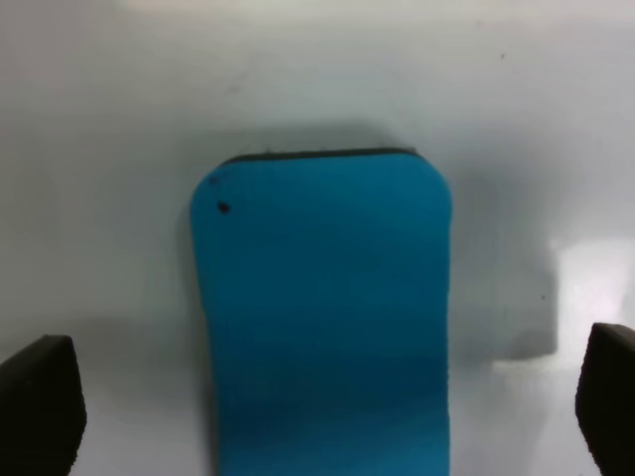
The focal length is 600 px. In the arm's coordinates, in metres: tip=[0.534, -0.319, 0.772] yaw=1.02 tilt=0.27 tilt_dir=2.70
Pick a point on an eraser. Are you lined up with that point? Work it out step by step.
Eraser: pixel (323, 316)
Going straight down, the gripper lands at: (338, 372)
Gap right in the image ≈ -0.003 m
Gap up in the image ≈ 0.013 m
Image right, in the arm's axes = (cos(yaw), sin(yaw)) = (cos(1.02), sin(1.02)) = (0.523, 0.852)
Image up, in the arm's axes = (-sin(yaw), cos(yaw)) = (-0.852, 0.523)
Move = gap right × image right + gap up × image up = -0.003 × (0.523, 0.852) + 0.013 × (-0.852, 0.523) = (-0.013, 0.004) m
New position = tip + move = (0.534, -0.319) + (-0.013, 0.004) = (0.521, -0.315) m
Length of the move = √((-0.013)² + 0.004²) = 0.014 m
Lined up (within 0.02 m)? 0.014 < 0.02, so yes
